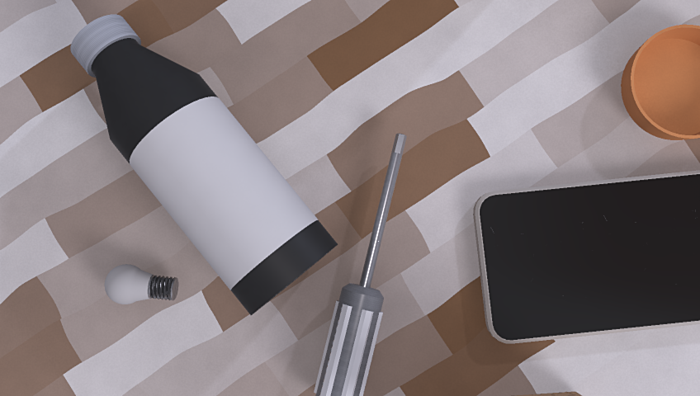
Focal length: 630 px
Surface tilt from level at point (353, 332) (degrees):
6
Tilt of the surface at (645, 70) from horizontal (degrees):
0
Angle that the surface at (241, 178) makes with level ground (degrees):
27
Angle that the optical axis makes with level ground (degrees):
86
